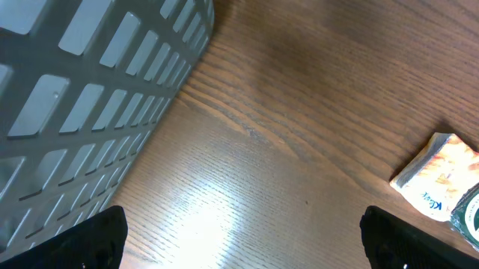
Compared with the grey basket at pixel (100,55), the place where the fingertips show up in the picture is lower.
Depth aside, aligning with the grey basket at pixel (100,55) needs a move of 0.066 meters to the left and 0.056 meters up.
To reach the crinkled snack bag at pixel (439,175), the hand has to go right.
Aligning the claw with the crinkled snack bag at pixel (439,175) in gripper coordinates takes 0.192 meters to the right and 0.066 meters down.
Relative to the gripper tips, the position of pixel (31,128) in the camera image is higher.
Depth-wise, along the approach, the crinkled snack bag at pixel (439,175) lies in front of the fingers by 0.121 meters.
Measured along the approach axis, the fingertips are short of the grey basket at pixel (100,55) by 0.049 meters.
